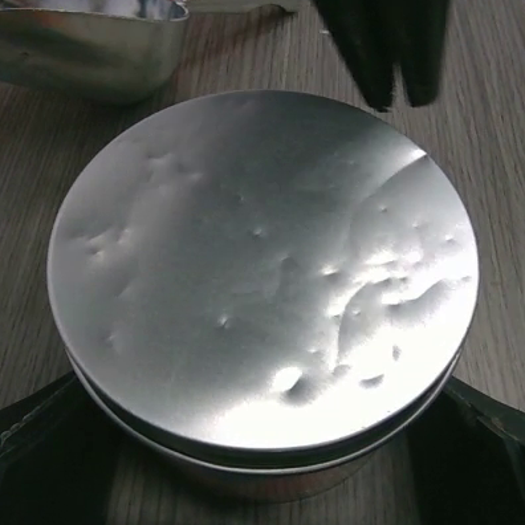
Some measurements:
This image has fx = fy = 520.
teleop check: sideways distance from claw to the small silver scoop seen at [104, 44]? left by 5.3 cm
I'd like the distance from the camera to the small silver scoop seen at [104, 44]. 17.0 cm
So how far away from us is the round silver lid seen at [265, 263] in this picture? 9.4 cm
